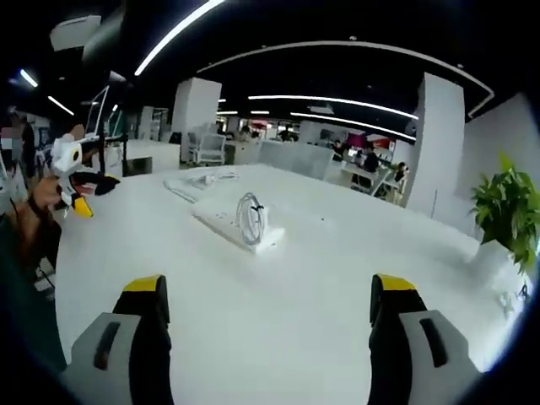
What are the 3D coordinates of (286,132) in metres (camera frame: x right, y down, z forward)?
(0.496, -2.020, 4.943)

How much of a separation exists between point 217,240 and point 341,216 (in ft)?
1.260

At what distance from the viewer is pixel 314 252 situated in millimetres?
324

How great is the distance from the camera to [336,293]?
0.737 feet

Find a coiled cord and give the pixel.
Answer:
[250, 218]

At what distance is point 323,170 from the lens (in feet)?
3.763

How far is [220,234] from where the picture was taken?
332 millimetres

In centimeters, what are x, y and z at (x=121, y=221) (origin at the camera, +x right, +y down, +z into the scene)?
(-33.2, 4.4, 29.5)

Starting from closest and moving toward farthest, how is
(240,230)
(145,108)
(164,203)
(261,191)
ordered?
(240,230) < (164,203) < (261,191) < (145,108)

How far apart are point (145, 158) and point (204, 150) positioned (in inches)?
53.12

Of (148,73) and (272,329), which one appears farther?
(148,73)

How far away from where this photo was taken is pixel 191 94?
153.86 inches

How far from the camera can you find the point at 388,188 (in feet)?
7.186

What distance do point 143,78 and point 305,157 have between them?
18.431ft

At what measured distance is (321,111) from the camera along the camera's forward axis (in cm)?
447.2

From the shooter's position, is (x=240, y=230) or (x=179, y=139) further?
(x=179, y=139)

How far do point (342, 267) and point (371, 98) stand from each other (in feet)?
14.684

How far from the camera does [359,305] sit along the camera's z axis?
0.202 metres
